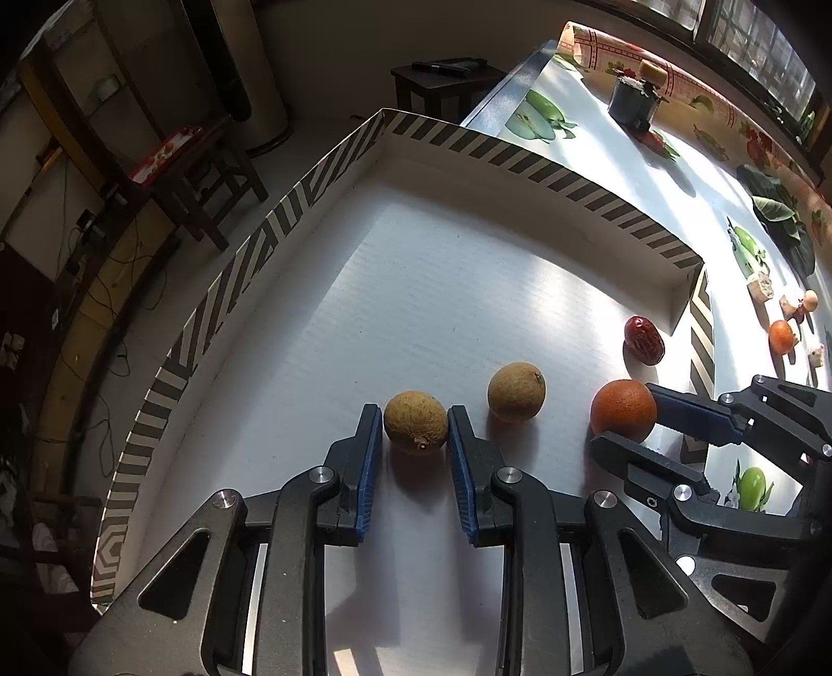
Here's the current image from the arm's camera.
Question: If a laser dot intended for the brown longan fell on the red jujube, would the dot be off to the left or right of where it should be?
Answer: right

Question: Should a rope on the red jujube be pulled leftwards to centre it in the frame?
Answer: yes

